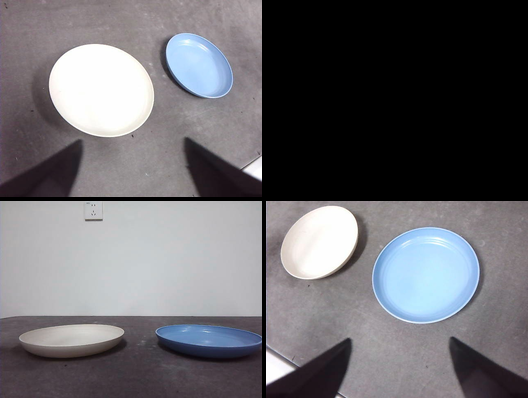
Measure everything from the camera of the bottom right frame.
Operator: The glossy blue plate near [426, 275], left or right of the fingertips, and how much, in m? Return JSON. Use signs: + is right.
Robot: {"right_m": 0.052}
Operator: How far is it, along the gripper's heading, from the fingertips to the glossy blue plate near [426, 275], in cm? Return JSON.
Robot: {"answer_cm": 25.8}
